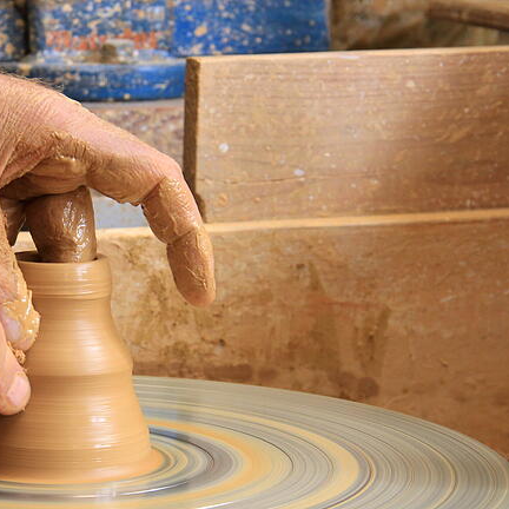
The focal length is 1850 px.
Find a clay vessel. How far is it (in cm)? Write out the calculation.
Position in the image: (66, 392)
Opposite edges: (50, 482), (90, 263)
Size in the image = sqrt((90 - 50)^2 + (482 - 263)^2) = 223 px
Physical size ≈ 8.6 cm
Distance = focal length * physical size / size in the image = 1850 * 8.6 / 223 = 71.3 cm
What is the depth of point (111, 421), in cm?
71.3
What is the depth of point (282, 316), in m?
0.94
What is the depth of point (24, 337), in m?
0.70
